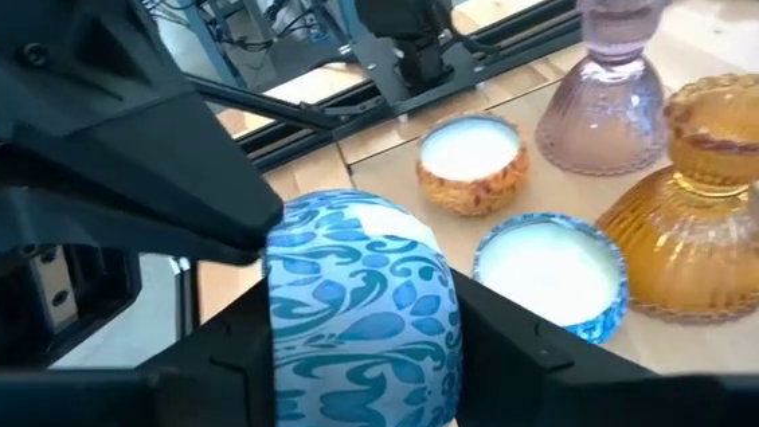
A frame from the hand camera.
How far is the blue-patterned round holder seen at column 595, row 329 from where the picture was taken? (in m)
0.167 meters
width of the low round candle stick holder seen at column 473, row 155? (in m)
0.059 meters
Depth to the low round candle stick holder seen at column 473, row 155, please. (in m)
0.237 meters
